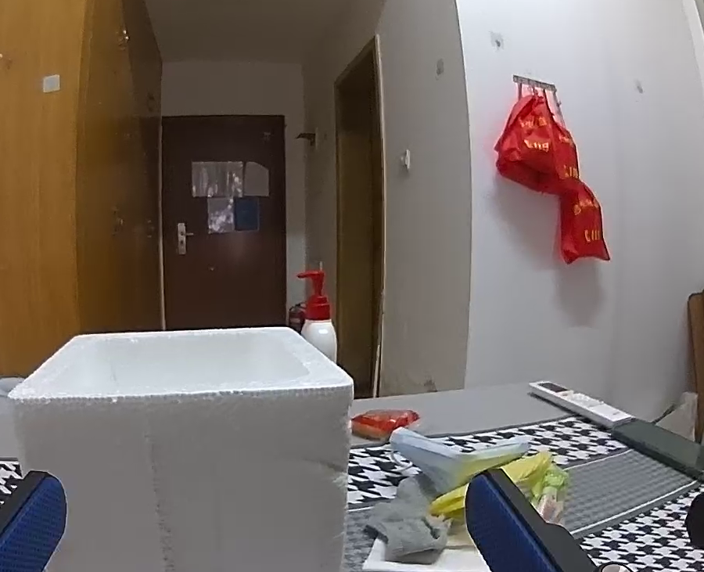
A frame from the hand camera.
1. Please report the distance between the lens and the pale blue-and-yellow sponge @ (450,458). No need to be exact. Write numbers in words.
Sixteen inches.
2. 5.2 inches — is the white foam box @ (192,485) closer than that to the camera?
No.
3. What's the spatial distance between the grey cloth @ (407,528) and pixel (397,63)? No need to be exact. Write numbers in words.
Eighty-four inches.
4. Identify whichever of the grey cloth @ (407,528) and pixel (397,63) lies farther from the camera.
Pixel (397,63).
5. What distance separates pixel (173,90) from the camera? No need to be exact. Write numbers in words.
One hundred forty-five inches.
